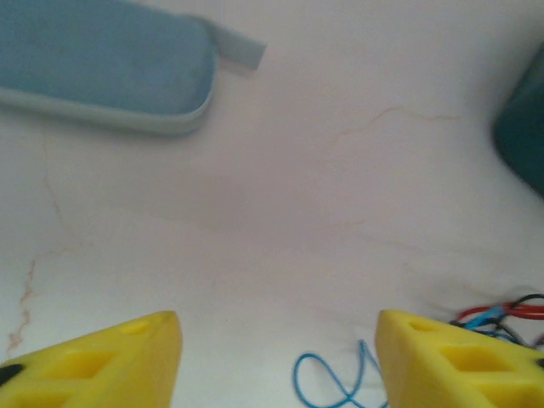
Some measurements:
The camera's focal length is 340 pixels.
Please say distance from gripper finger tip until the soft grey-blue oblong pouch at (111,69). 17.3 centimetres
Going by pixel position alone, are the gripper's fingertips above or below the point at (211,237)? below
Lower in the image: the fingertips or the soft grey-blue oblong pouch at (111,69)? the fingertips
